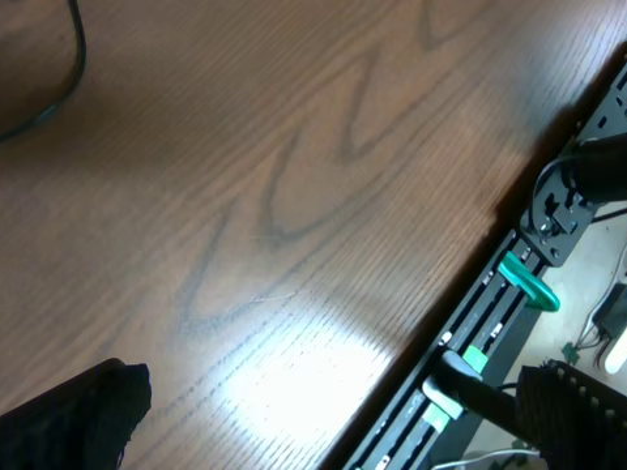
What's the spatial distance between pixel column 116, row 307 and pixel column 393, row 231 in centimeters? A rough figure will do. My estimate is 23 centimeters.
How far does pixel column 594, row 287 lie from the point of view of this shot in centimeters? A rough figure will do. 152 centimeters.
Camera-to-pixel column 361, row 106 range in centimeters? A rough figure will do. Depth: 37 centimeters.
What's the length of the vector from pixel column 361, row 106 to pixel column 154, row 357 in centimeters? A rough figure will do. 27 centimeters or so.
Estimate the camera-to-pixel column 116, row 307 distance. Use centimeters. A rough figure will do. Approximately 31 centimeters.
